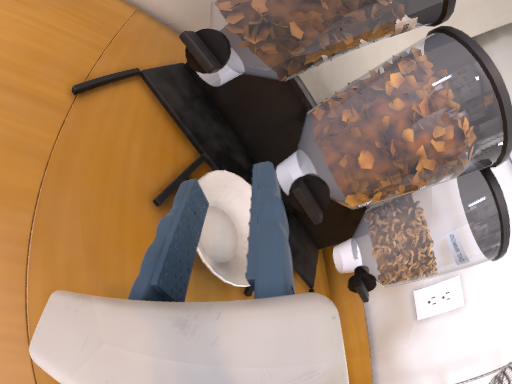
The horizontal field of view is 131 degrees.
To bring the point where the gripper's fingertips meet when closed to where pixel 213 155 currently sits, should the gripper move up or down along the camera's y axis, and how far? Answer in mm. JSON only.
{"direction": "up", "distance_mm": 49}

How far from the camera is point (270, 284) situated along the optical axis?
66mm

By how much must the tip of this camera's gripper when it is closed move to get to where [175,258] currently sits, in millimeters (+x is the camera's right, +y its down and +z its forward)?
(-38, 38, -41)

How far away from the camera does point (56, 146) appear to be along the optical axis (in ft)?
0.523

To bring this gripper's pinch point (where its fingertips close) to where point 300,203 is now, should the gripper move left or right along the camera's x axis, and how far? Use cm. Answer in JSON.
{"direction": "right", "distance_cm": 4.3}

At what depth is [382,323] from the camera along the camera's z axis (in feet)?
1.387

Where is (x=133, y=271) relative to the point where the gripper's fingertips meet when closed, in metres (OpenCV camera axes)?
(-0.122, 0.087, 0.054)

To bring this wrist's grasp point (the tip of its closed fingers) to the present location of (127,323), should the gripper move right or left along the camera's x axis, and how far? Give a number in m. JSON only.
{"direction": "left", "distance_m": 0.040}

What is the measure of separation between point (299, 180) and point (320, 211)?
4.1cm

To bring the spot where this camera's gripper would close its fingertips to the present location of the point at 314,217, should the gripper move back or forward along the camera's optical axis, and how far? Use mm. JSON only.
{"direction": "forward", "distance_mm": 82}

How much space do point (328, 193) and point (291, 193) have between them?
39 mm

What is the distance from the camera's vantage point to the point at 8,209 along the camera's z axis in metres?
0.105

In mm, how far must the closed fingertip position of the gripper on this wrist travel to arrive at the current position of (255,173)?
16

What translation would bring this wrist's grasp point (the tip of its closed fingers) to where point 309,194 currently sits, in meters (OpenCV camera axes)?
(0.052, 0.010, 0.081)

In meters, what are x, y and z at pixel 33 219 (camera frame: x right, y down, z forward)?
(-0.196, 0.024, 0.127)

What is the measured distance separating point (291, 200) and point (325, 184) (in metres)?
0.041

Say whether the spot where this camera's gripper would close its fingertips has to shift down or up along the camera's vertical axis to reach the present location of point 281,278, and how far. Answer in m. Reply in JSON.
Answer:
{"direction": "down", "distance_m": 0.035}

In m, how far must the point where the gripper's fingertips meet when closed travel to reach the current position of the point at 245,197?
0.193

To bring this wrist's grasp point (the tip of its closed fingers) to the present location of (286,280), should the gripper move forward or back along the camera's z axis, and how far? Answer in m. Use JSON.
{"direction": "back", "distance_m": 0.070}

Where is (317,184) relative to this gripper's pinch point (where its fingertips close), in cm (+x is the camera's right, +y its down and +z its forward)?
(6.0, 0.0, 8.0)
